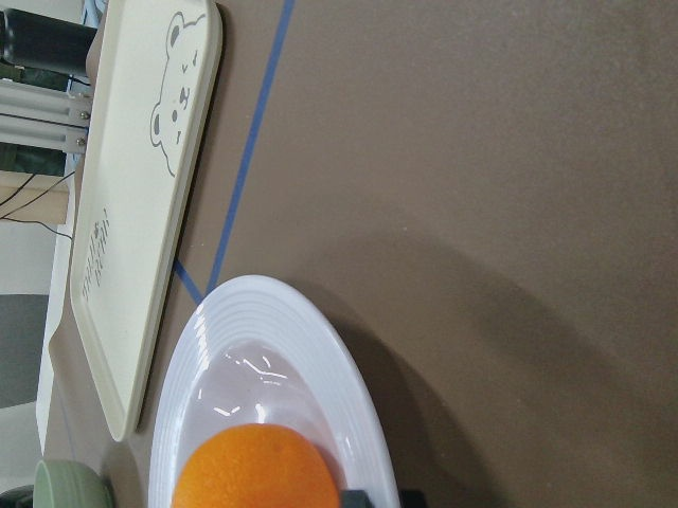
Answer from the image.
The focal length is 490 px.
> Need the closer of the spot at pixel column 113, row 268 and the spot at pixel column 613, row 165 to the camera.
spot at pixel column 613, row 165
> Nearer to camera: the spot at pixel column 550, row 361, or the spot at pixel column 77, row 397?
spot at pixel column 550, row 361
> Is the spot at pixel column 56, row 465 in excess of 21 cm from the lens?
Yes.
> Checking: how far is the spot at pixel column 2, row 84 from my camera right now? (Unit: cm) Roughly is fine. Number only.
52
